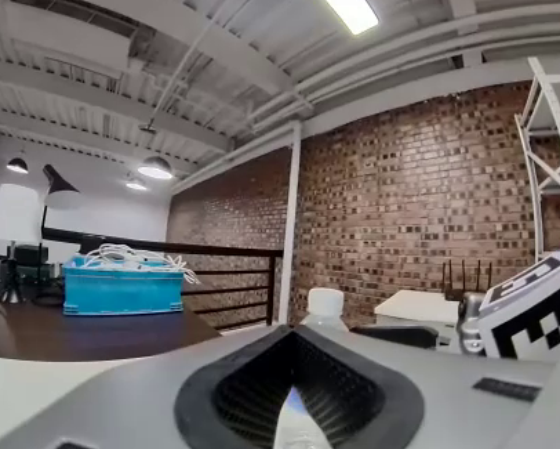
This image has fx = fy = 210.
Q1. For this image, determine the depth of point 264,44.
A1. Estimated at 63.9 in.

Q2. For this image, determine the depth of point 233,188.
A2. Estimated at 127.2 in.

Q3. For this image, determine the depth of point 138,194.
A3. Estimated at 164.6 in.

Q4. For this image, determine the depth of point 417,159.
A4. Estimated at 57.5 in.

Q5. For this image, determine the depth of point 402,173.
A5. Estimated at 60.8 in.

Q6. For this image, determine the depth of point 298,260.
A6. Estimated at 83.6 in.

